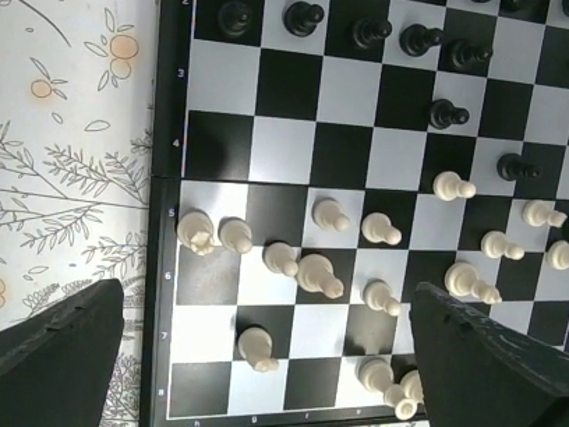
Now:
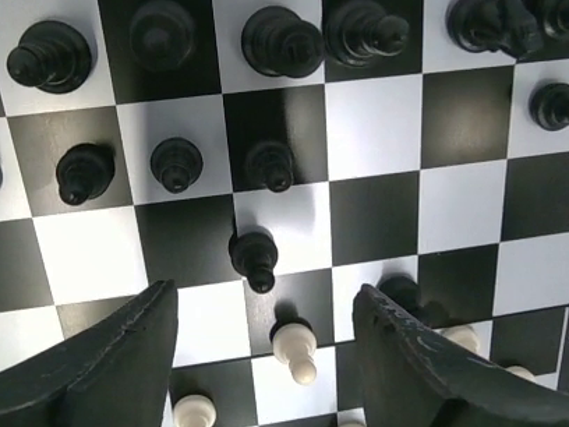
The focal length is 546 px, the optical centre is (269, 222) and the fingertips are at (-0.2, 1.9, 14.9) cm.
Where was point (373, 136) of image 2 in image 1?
[514, 57]
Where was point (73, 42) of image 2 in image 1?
out of view
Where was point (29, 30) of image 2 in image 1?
out of view
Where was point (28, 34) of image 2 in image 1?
out of view
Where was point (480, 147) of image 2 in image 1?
[566, 78]
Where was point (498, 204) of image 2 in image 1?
out of view
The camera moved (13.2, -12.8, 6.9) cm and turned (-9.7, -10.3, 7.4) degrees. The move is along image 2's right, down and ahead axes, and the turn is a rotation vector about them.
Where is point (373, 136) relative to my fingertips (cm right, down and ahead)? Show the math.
In image 1: (514, 57)
Lens distortion: small
With the camera's turn undone = (514, 57) rotated by (9.7, 10.3, -7.4) degrees = (635, -120)
Shift in x = 635 − 373 = 262 px
Pixels from centre = 635 − 269 = 366 px
Depth = (focal length × move right − pixels from centre × move ahead) ÷ shift = (546 × 13.2 − 366 × 6.9) ÷ 262 = (7207.2 − 2525.4) ÷ 262 = 4681.8 ÷ 262 = 17.9 cm
Right of the camera = (x − centre x) × depth ÷ focal length = (373 − 269) × 17.9 ÷ 546 = 3.4 cm
Down from the camera = (y − centre y) × depth ÷ focal length = (136 − 222) × 17.9 ÷ 546 = -2.8 cm
From the fingertips = (right, down, depth) − fingertips = (3.4, -2.8, 17.9) − (-0.2, 1.9, 14.9) = (3.6, -4.7, 3.0) cm
Between the fingers? no
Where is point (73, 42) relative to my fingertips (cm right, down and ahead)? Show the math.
In image 1: out of view, so can't triangulate
Depth by eye ≈ 14.5 cm
Right of the camera = (x − centre x) × depth ÷ focal length = (73 − 269) × 14.5 ÷ 546 = -5.2 cm
Down from the camera = (y − centre y) × depth ÷ focal length = (42 − 222) × 14.5 ÷ 546 = -4.8 cm
From the fingertips = (right, down, depth) − fingertips = (-5.2, -4.8, 14.5) − (-0.2, 1.9, 14.9) = (-5.0, -6.7, -0.4) cm
Between the fingers? no
